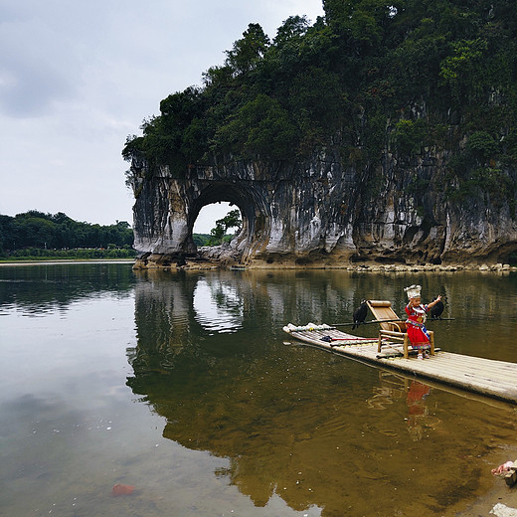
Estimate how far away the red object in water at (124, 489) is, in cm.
374.7
